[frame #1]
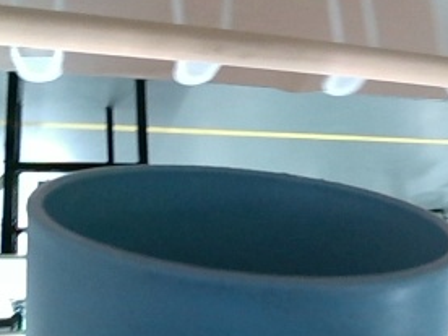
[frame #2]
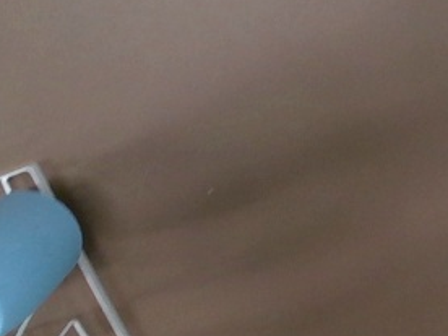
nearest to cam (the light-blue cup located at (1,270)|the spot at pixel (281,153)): The light-blue cup located at (1,270).
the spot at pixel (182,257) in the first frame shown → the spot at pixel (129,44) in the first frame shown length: 107 millimetres.
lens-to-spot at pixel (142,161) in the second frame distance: 521 millimetres.
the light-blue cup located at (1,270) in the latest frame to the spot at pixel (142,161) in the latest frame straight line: 152 millimetres.
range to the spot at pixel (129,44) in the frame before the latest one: 225 millimetres.
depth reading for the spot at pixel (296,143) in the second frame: 508 millimetres.
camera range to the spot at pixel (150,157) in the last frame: 519 millimetres.
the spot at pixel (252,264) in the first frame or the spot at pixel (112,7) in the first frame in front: The spot at pixel (252,264) in the first frame.
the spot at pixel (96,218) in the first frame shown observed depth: 126 millimetres.
